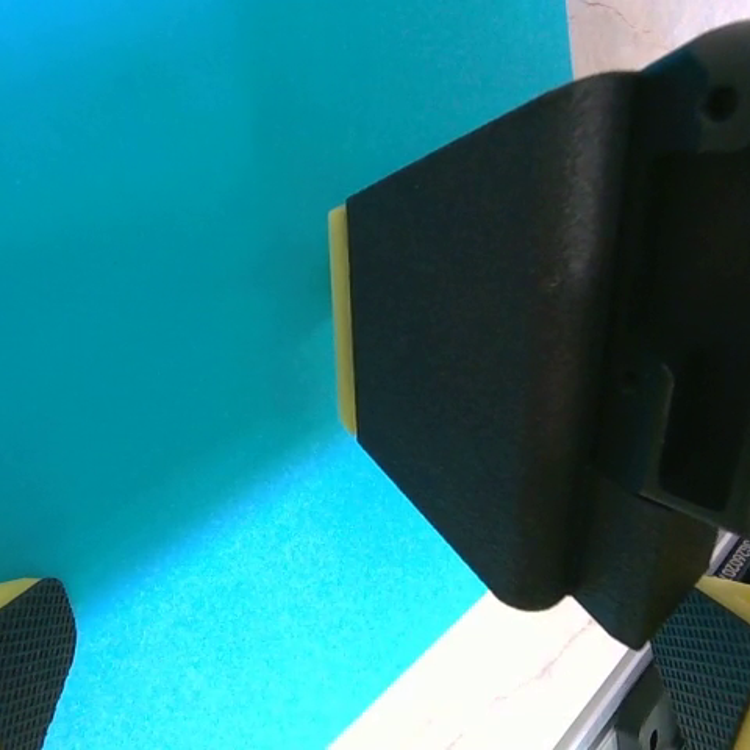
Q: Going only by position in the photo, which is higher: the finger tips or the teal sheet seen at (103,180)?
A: the teal sheet seen at (103,180)
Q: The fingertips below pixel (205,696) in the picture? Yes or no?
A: no
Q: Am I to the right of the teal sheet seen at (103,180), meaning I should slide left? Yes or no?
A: yes
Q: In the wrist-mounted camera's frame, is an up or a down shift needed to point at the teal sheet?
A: up
